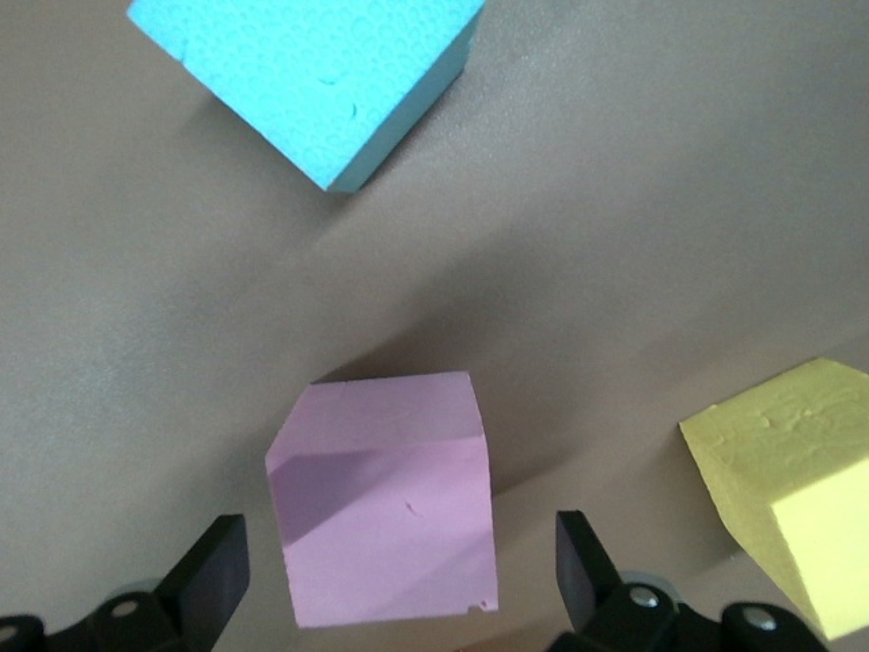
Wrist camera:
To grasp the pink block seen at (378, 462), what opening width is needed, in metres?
0.061

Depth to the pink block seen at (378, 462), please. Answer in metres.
0.148

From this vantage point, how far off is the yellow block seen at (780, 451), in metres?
0.175

